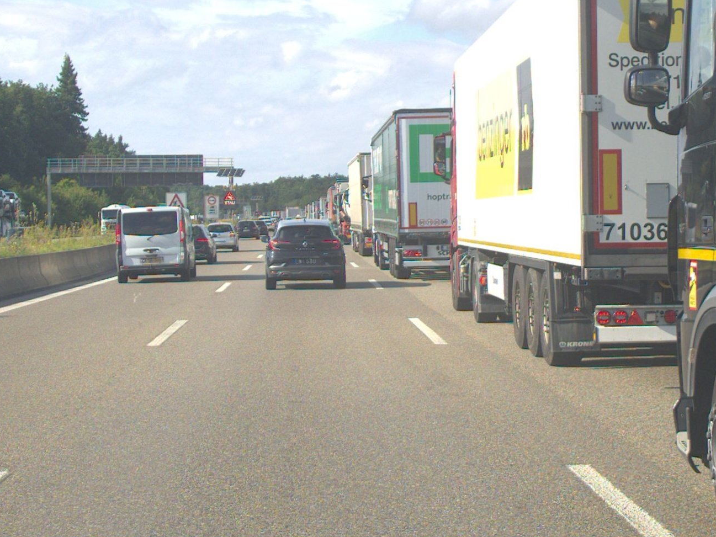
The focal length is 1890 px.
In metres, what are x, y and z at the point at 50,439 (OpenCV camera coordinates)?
(-2.15, 1.18, 13.18)

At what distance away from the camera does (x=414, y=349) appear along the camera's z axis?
72.4 ft

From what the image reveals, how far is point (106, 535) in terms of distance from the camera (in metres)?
9.14

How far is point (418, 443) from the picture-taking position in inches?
513

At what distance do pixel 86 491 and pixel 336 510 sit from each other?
5.48 feet

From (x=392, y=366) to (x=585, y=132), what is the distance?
11.8 feet

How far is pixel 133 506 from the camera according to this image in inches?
399

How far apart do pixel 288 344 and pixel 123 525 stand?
13.6 m

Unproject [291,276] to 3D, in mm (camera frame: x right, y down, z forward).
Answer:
(-1447, 169, 41405)

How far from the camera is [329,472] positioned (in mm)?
11507

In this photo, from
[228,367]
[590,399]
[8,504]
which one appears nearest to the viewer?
[8,504]

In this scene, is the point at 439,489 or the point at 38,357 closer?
the point at 439,489

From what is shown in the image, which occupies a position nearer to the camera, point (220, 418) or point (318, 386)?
point (220, 418)

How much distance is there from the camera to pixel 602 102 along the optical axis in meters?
16.5

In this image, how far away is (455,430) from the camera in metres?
13.8

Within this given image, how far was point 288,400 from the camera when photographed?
15.9 meters

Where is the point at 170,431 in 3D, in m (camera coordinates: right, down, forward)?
(-1.35, 1.17, 13.65)

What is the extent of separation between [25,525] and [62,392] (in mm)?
7419

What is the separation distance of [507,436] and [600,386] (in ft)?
12.4

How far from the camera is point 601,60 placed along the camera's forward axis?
16.5 meters

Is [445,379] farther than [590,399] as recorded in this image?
Yes

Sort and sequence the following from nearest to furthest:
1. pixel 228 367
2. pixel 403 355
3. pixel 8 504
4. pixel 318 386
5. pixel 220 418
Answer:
pixel 8 504, pixel 220 418, pixel 318 386, pixel 228 367, pixel 403 355

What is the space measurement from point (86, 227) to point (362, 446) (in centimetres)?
4677
